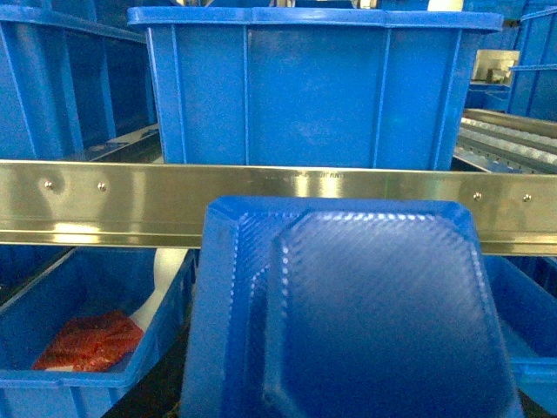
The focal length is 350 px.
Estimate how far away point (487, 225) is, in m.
0.382
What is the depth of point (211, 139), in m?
0.359
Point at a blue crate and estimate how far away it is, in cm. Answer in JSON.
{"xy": [262, 86], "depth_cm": 33.9}
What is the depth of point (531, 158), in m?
0.641
